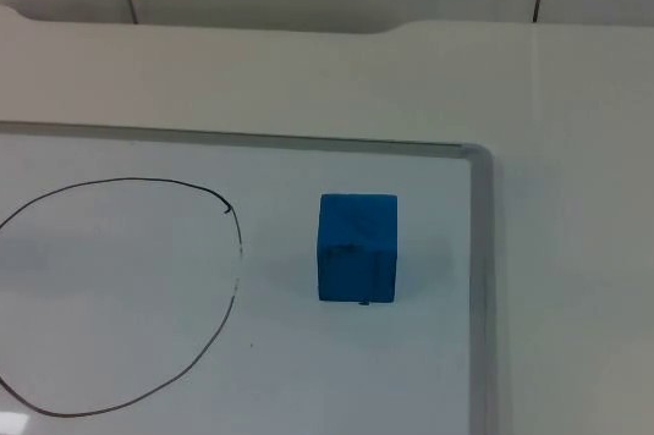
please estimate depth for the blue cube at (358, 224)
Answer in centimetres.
The camera sees the blue cube at (358, 224) at a depth of 45.8cm.
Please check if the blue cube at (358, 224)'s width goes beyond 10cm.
No.
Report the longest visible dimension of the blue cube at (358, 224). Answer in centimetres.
The longest measurement of the blue cube at (358, 224) is around 6.8cm.
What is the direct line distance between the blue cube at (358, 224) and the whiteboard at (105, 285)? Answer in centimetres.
The Euclidean distance from the blue cube at (358, 224) to the whiteboard at (105, 285) measures 17.6cm.
